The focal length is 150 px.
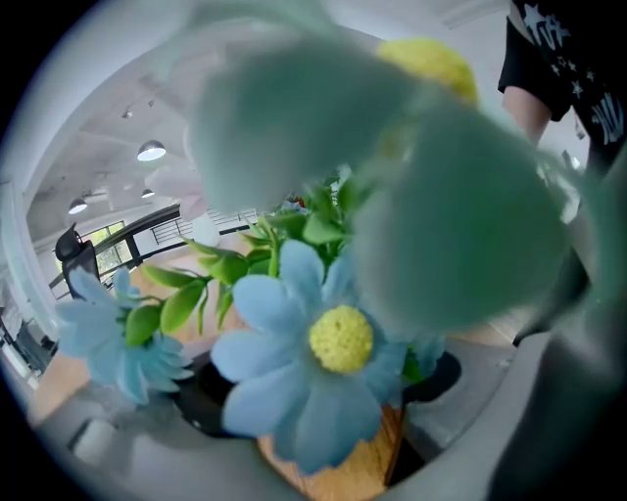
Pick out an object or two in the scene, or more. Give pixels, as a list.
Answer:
- blue flower [318,342]

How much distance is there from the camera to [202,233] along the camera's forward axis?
47.2cm
